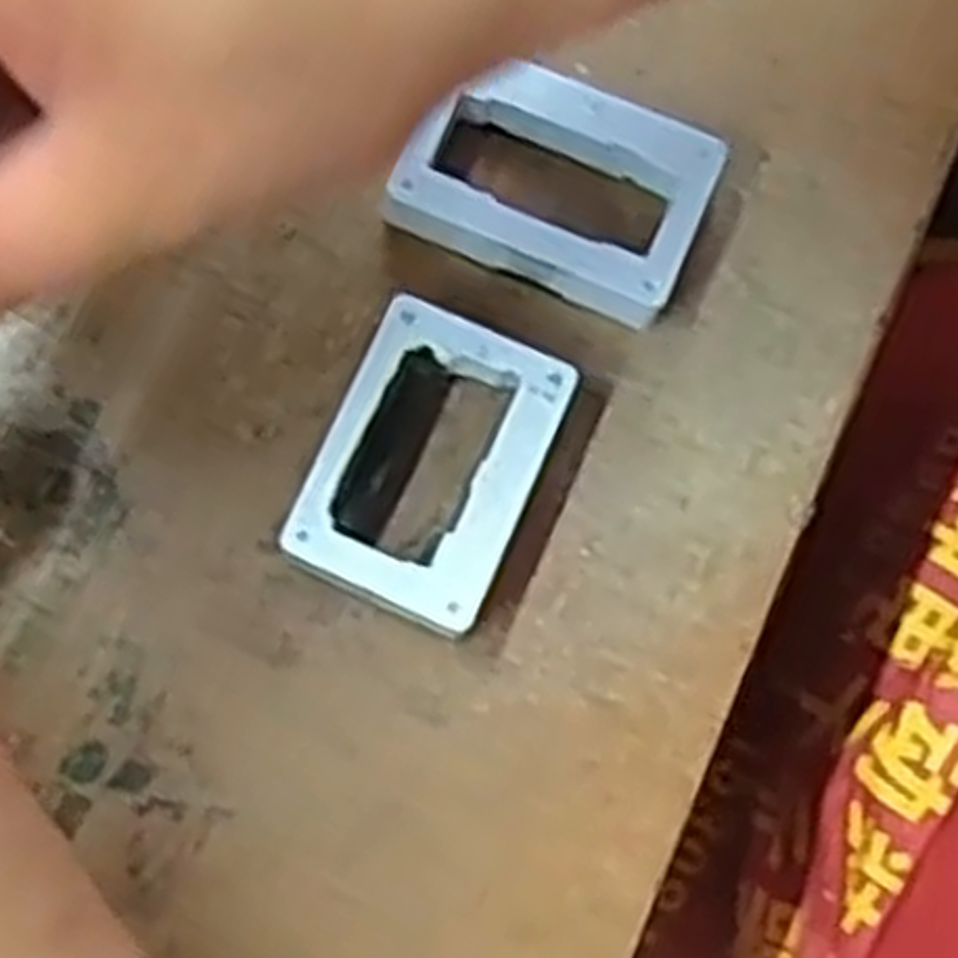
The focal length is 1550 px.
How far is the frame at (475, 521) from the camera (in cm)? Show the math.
Endpoints: (491, 330), (366, 600)
Actual size ≈ 5.8 cm
Size in pixels = √((491 − 366)² + (600 − 330)²) = 298 px
Distance = focal length × actual size ÷ size in pixels = 1550 × 5.8 ÷ 298 = 30.2 cm
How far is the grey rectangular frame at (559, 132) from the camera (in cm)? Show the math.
Endpoints: (419, 130), (695, 244)
Actual size ≈ 6.2 cm
Size in pixels = √((695 − 419)² + (244 − 130)²) = 299 px
Distance = focal length × actual size ÷ size in pixels = 1550 × 6.2 ÷ 299 = 32.1 cm
